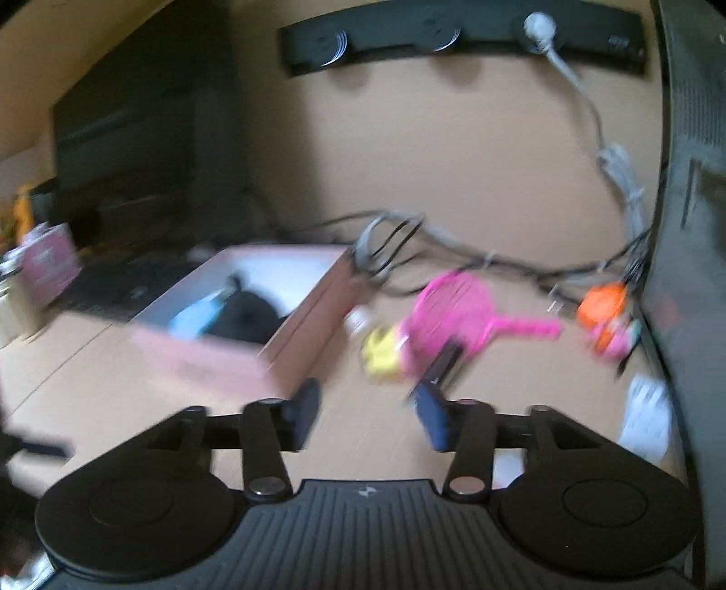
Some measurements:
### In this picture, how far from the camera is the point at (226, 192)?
40.3 centimetres

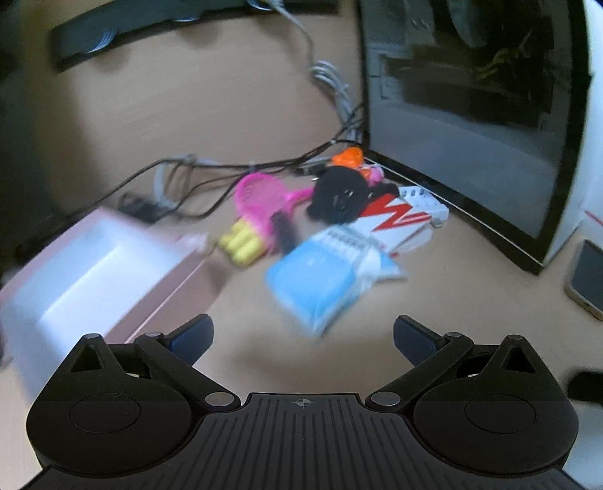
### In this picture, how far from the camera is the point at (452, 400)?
5.4 centimetres

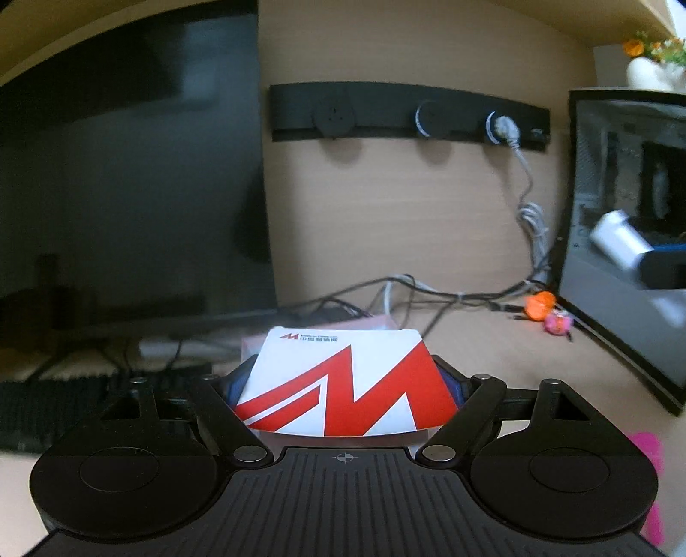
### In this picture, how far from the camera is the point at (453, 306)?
57.0 centimetres

